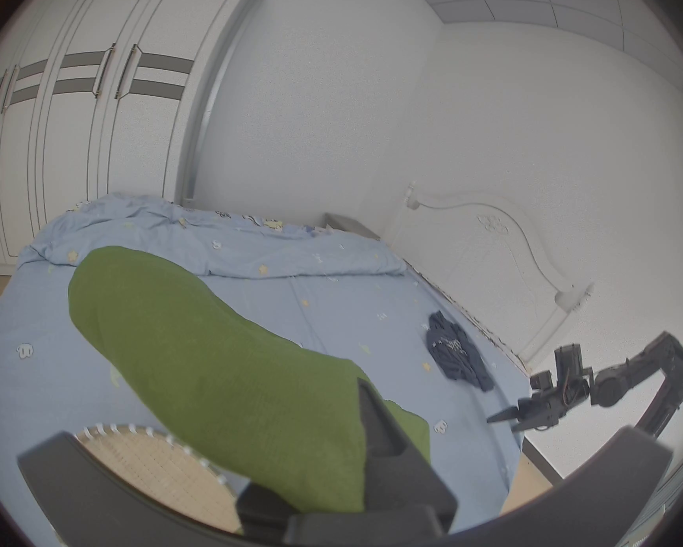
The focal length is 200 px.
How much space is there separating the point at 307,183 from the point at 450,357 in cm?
158.9

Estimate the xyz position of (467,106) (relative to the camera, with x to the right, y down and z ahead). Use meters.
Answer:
(0.954, -1.257, 1.115)

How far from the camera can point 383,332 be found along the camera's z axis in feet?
2.19

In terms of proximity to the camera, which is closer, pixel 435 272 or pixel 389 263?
pixel 389 263

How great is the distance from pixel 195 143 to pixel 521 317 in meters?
2.25

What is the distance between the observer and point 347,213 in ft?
6.60

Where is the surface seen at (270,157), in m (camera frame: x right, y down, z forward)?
(-0.528, -0.863, 1.337)

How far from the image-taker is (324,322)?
0.59 meters

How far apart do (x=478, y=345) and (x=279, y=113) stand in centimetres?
187.5

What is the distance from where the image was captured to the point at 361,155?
1.70 metres

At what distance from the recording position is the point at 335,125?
1.42 metres

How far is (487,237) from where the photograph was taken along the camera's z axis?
3.571 feet

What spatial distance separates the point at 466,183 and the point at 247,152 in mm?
1545

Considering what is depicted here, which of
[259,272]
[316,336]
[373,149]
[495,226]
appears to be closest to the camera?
[316,336]

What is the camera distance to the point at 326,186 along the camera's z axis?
172.3cm

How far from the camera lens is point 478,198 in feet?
3.70

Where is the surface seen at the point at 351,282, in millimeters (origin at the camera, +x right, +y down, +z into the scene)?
(45, 39, 887)

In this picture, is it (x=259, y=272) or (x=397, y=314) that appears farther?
(x=397, y=314)

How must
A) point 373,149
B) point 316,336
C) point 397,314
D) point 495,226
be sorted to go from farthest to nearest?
point 373,149
point 495,226
point 397,314
point 316,336

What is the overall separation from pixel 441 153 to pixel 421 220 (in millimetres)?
560

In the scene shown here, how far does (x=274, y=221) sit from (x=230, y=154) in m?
0.69

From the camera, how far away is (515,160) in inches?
36.20

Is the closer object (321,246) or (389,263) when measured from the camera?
(321,246)
